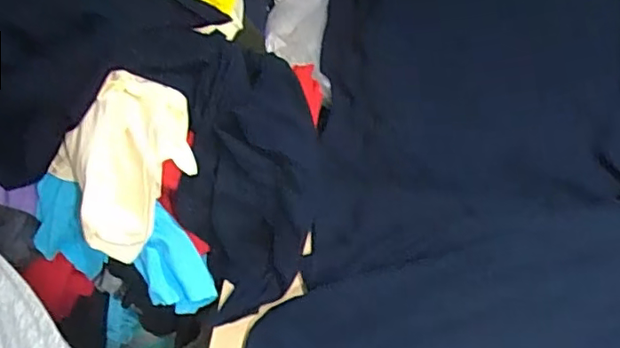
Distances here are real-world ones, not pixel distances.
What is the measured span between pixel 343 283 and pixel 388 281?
0.065 m

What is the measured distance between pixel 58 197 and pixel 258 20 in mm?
688

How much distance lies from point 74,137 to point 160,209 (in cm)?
14.7

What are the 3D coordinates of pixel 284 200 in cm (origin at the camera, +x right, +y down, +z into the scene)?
(-3.5, 3.6, 82.5)

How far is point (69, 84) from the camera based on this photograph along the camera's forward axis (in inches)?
30.54

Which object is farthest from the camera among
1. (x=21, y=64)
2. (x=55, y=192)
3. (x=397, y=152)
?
(x=397, y=152)

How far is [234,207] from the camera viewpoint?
821mm

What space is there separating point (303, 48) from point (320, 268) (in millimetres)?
615

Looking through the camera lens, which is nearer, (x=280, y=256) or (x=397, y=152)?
(x=280, y=256)

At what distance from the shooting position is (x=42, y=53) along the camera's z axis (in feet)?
2.489

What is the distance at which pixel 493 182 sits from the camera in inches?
41.54

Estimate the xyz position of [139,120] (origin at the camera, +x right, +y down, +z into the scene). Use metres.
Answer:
(-0.226, -0.072, 0.792)

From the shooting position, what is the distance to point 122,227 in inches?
30.36

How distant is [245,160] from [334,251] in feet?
0.602

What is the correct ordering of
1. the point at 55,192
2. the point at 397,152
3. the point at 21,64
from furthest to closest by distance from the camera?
the point at 397,152 → the point at 55,192 → the point at 21,64

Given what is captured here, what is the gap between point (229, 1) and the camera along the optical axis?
1162 millimetres

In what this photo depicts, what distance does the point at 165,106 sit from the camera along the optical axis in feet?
2.665

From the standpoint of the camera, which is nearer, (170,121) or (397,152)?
(170,121)

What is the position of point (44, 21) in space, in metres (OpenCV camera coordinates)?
(-0.336, -0.193, 0.754)

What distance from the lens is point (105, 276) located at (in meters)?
0.942

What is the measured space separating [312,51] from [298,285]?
0.640 meters

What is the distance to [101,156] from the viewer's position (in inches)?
30.19

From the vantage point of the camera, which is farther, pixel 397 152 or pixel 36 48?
pixel 397 152
